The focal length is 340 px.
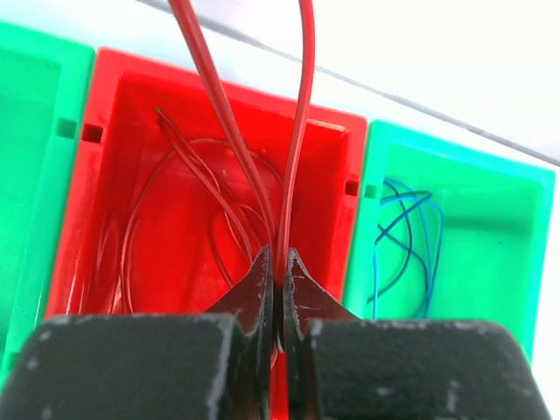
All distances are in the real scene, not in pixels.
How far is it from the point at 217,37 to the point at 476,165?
0.17m

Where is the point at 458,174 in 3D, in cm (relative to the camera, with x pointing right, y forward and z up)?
(9.9, 19.2, 2.2)

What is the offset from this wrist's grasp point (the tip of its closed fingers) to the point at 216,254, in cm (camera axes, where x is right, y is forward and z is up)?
(-3.9, 6.0, -0.8)

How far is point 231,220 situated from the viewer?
0.21m

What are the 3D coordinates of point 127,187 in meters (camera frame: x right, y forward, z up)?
(-0.083, 0.181, 0.013)

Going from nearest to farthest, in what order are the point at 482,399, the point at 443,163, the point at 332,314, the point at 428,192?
the point at 482,399 → the point at 332,314 → the point at 443,163 → the point at 428,192

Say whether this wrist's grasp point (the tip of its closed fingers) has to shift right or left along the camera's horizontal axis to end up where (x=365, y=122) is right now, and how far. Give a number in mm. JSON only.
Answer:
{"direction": "right", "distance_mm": 39}

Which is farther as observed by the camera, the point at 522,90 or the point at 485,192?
the point at 522,90

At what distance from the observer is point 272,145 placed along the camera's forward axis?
19.9cm

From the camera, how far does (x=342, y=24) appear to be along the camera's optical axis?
9.23 inches

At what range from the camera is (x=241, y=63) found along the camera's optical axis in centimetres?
22.0

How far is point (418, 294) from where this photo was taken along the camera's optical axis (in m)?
0.25

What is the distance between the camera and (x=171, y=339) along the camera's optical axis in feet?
0.11

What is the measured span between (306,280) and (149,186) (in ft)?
0.43

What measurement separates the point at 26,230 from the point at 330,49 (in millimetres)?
222

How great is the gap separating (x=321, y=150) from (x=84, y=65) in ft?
0.35

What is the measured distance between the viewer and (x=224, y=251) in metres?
0.21

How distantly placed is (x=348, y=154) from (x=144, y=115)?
0.10m

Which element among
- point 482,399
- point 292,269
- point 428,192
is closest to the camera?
point 482,399

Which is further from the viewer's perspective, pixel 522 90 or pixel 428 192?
pixel 522 90

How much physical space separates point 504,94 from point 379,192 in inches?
7.68

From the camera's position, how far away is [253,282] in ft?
0.33

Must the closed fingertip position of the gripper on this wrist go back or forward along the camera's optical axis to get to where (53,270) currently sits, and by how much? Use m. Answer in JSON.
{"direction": "back", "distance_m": 0.025}

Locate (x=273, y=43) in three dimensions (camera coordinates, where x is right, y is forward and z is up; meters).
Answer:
(-0.007, 0.232, 0.115)

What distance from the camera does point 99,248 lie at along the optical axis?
0.15 m

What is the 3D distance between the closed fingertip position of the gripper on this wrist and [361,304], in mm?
45

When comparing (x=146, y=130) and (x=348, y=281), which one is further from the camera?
(x=146, y=130)
